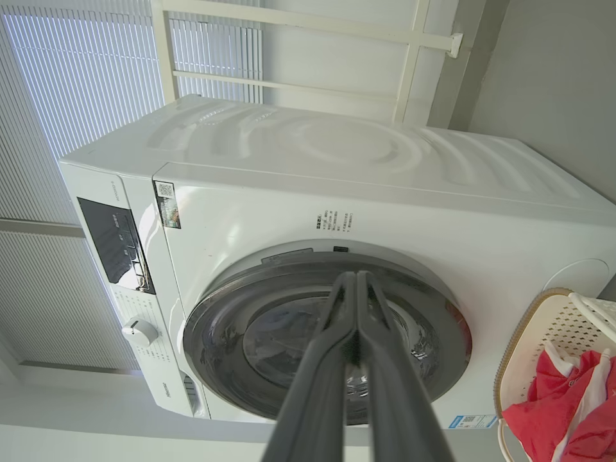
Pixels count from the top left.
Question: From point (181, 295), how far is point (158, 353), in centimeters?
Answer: 18 cm.

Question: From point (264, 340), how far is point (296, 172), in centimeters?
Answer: 28 cm.

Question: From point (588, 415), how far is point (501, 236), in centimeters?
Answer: 27 cm.

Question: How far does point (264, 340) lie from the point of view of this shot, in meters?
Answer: 0.53 m.

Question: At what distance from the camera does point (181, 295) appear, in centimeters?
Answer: 51 cm.

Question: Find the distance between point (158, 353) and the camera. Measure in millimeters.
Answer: 609 mm.

